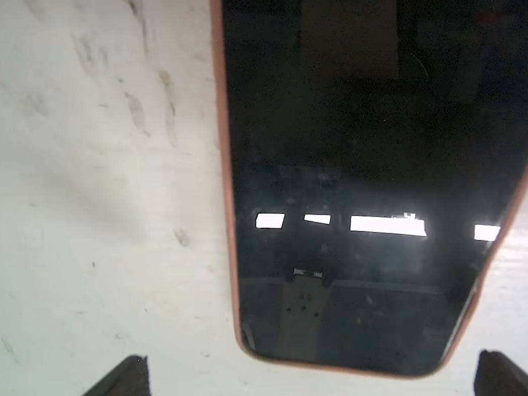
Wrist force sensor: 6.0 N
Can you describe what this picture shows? A phone with a dark, reflective screen and an orange-pink edge lies on a scuffed white surface, with two dark gripper tips at the bottom corners.
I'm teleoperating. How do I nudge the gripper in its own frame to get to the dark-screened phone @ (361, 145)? Right 13 mm / up 57 mm / forward 17 mm
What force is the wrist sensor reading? The wrist force sensor reads 6.0 N.
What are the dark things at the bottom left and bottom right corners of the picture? The gripper's fingertips.
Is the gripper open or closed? It is open.
